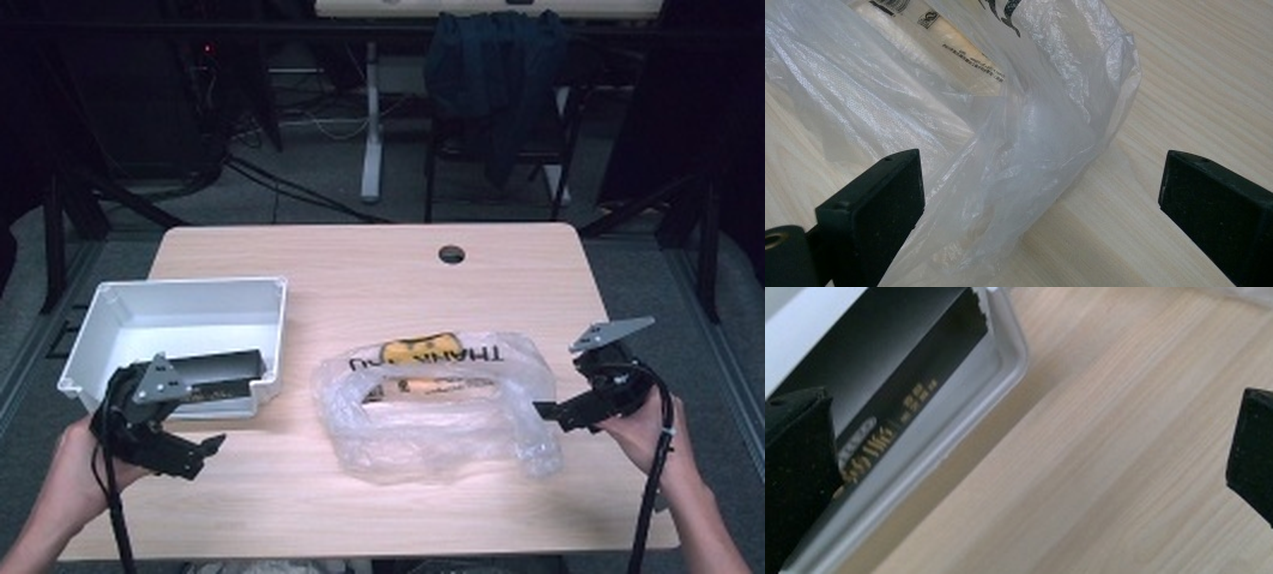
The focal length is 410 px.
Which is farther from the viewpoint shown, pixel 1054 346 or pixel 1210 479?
pixel 1054 346

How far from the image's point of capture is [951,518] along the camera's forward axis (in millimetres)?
234

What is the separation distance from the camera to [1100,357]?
24.5 centimetres

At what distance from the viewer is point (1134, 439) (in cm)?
23.1

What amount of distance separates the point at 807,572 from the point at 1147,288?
25.5cm

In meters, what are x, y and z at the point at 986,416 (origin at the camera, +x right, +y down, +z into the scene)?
(-0.019, -0.009, 0.246)

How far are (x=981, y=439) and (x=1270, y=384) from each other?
0.164 m

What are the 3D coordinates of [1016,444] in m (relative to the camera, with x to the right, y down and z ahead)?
(-0.001, 0.008, 0.239)

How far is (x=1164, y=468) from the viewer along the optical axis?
8.87 inches

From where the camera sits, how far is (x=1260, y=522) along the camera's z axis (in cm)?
21.4

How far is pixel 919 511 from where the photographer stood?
23.8 cm

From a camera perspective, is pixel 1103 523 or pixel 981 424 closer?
pixel 1103 523

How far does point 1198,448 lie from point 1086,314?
0.102 metres

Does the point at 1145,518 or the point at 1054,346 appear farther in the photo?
the point at 1054,346

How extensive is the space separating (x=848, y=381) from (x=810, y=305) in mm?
133

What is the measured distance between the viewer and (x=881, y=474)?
24.3cm

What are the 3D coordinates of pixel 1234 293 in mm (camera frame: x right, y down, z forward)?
(129, -82, 244)

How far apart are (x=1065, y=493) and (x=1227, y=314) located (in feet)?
0.466

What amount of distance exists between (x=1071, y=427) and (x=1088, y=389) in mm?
25

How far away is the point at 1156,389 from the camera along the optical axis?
0.775ft

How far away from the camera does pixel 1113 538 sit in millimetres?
220
